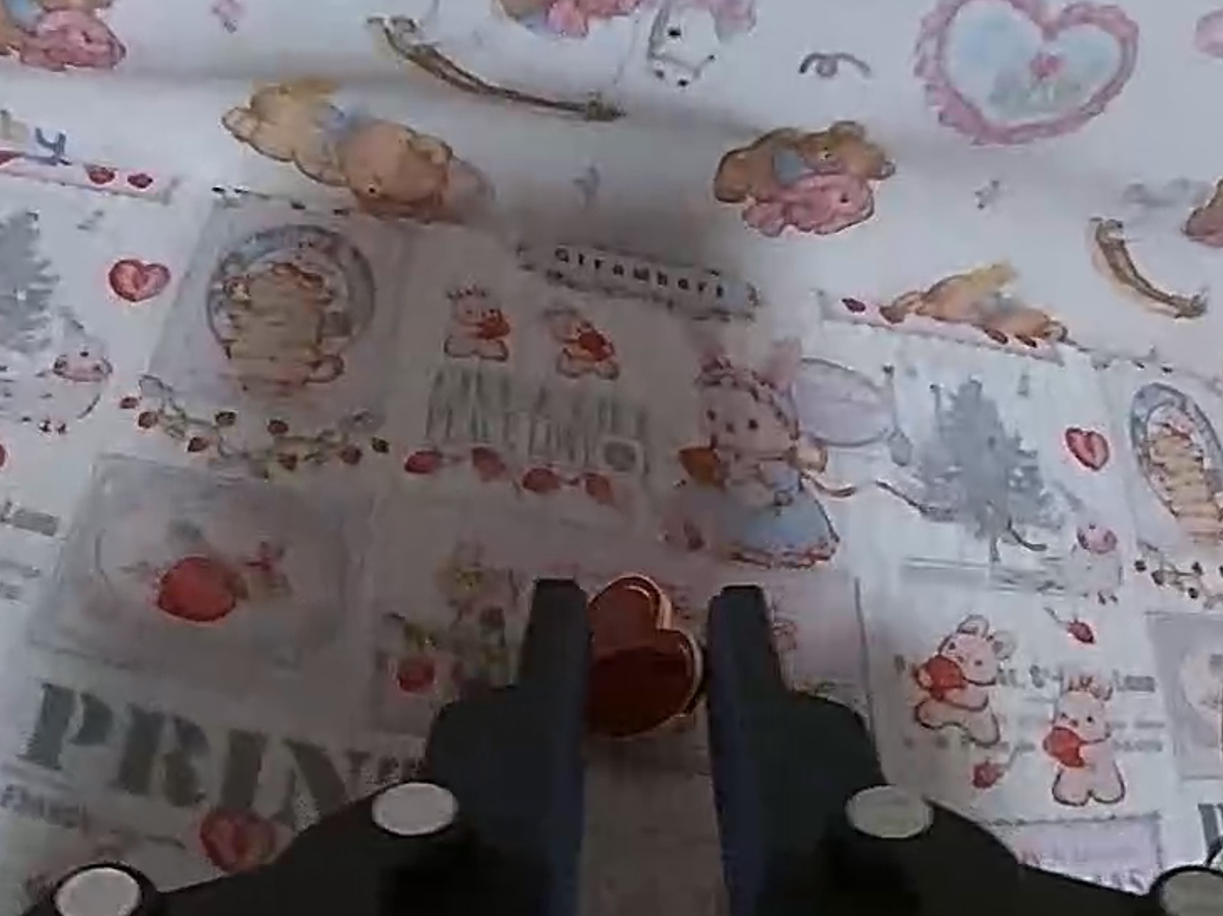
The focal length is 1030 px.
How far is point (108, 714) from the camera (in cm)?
10.9
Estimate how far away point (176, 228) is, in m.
0.164
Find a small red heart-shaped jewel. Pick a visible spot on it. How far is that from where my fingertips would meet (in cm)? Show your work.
Where the fingertips would meet: pixel (632, 615), depth ≈ 13.1 cm
Small red heart-shaped jewel: pixel (640, 655), depth ≈ 11.9 cm
Forward = object depth − fingertip depth = 11.9 − 13.1 = -1.2 cm
Right of the fingertips ≈ 0.1 cm
Down from the fingertips ≈ 0.2 cm
Straight-line distance = √(forward² + right² + down²) = √((-1.2)² + 0.1² + 0.2²) = 1.2 cm
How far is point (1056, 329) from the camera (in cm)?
20.0
